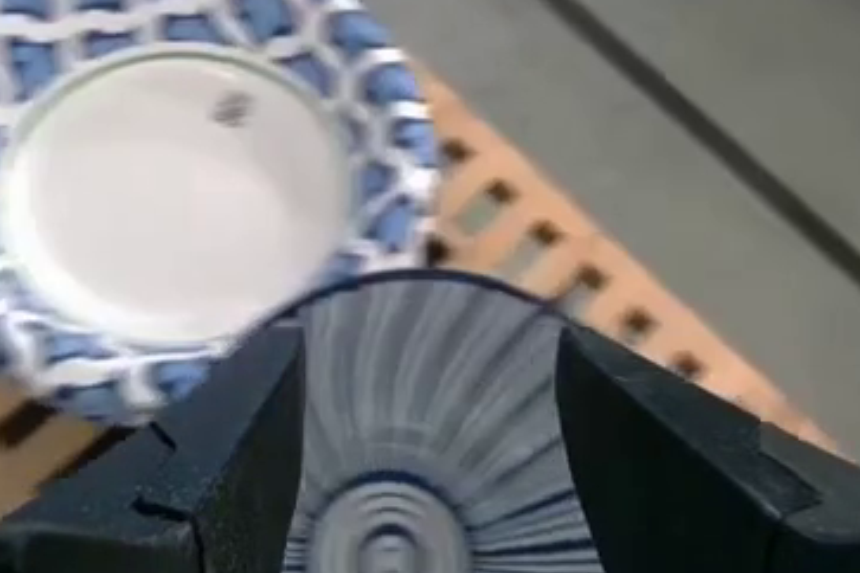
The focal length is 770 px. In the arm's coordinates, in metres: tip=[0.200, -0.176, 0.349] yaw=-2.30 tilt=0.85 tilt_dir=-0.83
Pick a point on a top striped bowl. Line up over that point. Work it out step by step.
Top striped bowl: at (394, 524)
Going straight down, the gripper lands at: (380, 482)
Offset right in the image ≈ 0.004 m
Offset up in the image ≈ -0.009 m
Image right, in the arm's axes = (cos(yaw), sin(yaw)) = (cos(-2.30), sin(-2.30)) = (-0.666, -0.746)
Image up, in the arm's axes = (-sin(yaw), cos(yaw)) = (0.746, -0.666)
Move = offset right × image right + offset up × image up = 0.004 × (-0.666, -0.746) + (-0.009) × (0.746, -0.666) = (-0.009, 0.003) m
Target = tip + move = (0.200, -0.176) + (-0.009, 0.003) = (0.191, -0.173) m
Distance to move = √((-0.009)² + 0.003²) = 0.009 m
Lined up to begin with (within 0.02 m)? 0.009 < 0.02, so yes
